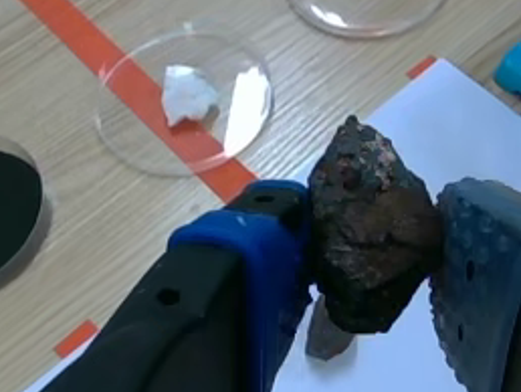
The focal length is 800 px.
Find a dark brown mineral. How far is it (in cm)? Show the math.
Position in the image: (370, 249)
Edge pixels: (314, 226), (442, 223)
Size in pixels = √((442 - 314)² + (226 - 223)²) = 128 px
Physical size ≈ 2.3 cm
Distance from the camera = focal length × physical size / size in pixels = 800 × 2.3 / 128 = 14.4 cm
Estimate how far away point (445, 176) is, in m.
0.372
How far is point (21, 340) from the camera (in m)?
0.342
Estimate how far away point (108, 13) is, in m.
0.437
